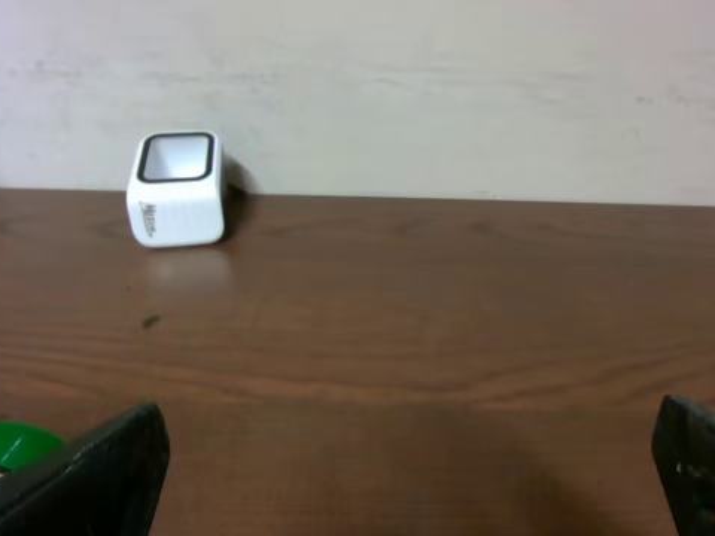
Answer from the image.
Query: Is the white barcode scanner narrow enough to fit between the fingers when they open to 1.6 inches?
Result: Nope.
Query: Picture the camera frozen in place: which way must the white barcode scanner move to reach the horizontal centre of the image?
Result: Right.
